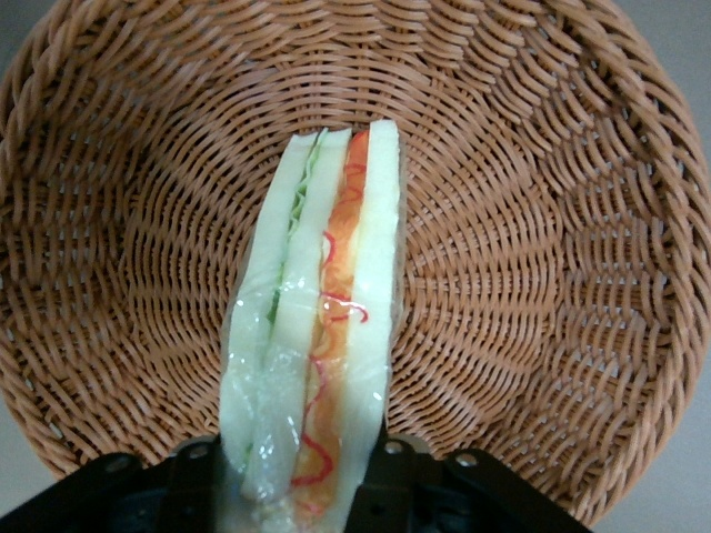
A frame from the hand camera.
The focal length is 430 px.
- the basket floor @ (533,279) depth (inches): 7.9
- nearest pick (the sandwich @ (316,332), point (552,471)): sandwich @ (316,332)
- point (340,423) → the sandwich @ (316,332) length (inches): 1.0
